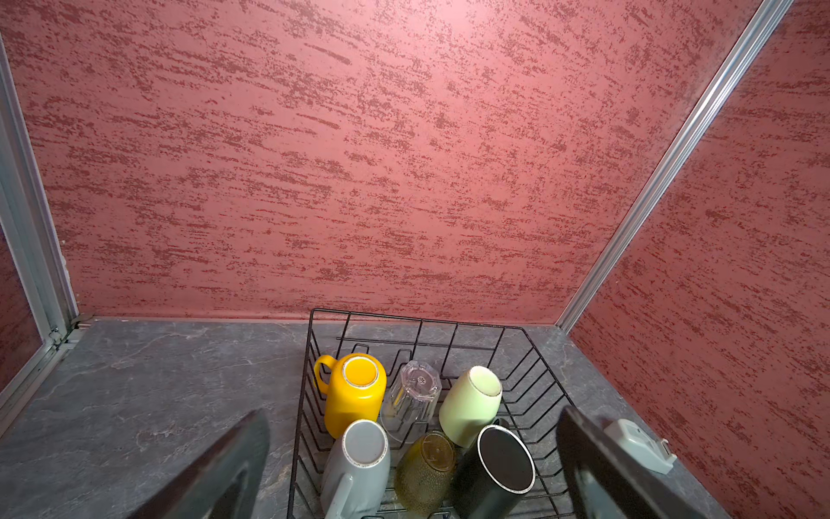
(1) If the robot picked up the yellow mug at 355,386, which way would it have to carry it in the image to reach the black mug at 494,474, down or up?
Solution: down
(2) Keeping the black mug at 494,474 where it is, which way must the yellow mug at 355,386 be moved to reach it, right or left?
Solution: right
